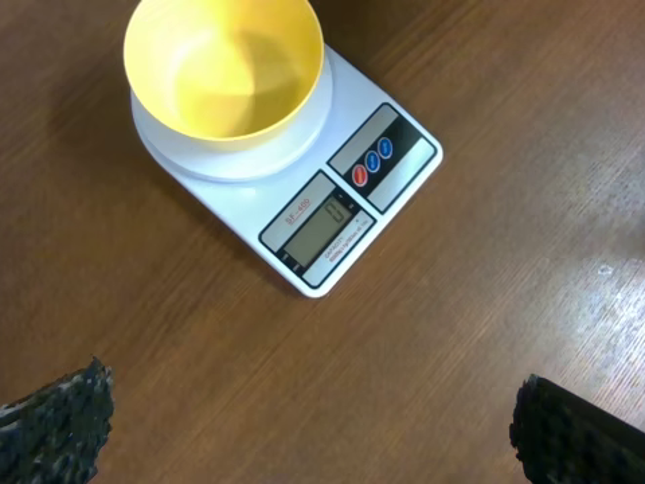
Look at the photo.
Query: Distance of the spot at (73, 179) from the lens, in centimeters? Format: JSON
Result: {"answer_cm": 32.7}
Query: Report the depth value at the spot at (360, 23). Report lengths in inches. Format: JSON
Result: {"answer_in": 14.4}
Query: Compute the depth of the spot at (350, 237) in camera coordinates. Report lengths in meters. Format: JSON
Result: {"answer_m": 0.312}
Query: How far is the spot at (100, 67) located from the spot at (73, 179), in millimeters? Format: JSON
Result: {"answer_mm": 95}
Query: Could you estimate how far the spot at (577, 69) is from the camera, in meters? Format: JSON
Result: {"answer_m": 0.368}
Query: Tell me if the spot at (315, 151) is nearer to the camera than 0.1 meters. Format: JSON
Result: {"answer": false}
